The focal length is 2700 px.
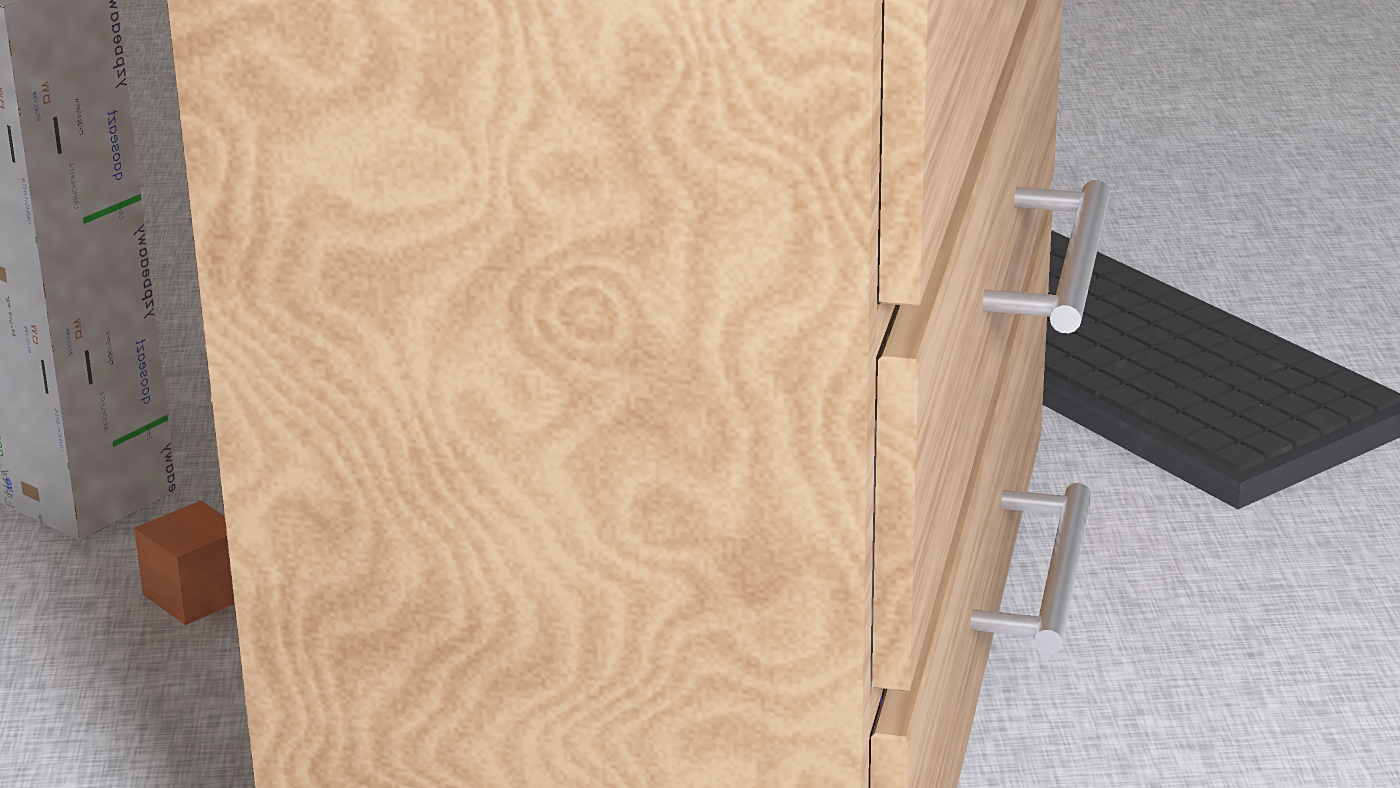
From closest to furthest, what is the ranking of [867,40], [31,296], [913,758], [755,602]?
1. [867,40]
2. [755,602]
3. [913,758]
4. [31,296]

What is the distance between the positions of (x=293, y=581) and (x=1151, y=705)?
1.333 feet

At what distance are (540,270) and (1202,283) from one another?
745 mm

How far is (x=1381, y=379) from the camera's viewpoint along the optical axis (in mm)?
1356

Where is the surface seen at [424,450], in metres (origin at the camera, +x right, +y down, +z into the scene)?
(-0.084, 0.017, 0.822)

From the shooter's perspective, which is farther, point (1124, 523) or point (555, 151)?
point (1124, 523)

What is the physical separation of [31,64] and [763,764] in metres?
0.487

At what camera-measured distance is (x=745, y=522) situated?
0.808 metres

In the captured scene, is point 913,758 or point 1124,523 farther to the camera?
point 1124,523

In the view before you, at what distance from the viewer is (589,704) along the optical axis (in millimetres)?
852

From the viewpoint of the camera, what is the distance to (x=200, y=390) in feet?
4.475

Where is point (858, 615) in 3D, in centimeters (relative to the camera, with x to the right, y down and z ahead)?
(4.8, 6.7, 81.4)

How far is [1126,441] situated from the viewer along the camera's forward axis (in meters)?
1.290

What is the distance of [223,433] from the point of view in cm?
83.5

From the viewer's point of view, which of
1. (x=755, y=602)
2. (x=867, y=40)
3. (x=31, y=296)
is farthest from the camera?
(x=31, y=296)

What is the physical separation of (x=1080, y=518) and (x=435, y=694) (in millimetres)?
327

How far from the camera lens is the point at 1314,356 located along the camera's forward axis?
4.424ft

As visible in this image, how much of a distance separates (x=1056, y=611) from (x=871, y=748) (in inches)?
7.10

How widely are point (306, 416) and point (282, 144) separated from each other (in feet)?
0.294

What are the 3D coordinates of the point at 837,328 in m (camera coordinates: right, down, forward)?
(0.039, -0.019, 0.771)

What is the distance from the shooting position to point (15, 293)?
1189mm

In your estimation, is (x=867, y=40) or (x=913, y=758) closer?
(x=867, y=40)

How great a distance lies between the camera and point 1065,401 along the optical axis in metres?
1.319
